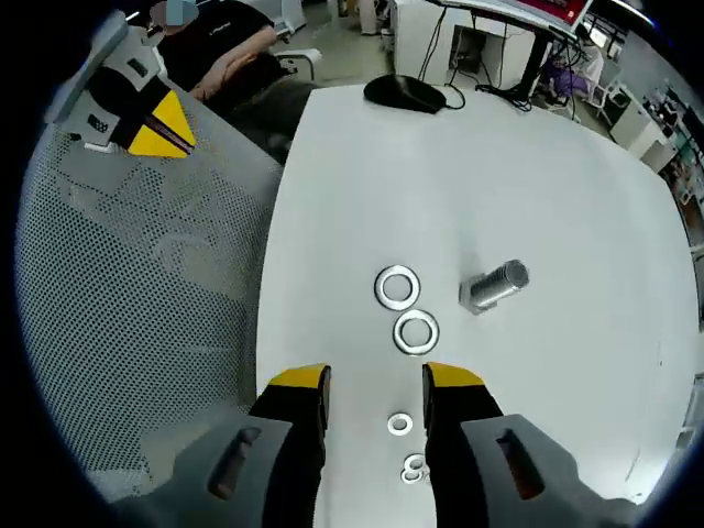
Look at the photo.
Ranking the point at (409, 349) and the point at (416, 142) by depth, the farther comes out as the point at (416, 142).
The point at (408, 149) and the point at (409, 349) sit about 20.1 cm from each other.
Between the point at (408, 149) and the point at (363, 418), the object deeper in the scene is the point at (408, 149).
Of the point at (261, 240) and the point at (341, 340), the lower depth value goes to the point at (341, 340).
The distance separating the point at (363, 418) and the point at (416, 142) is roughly 27.5 cm.
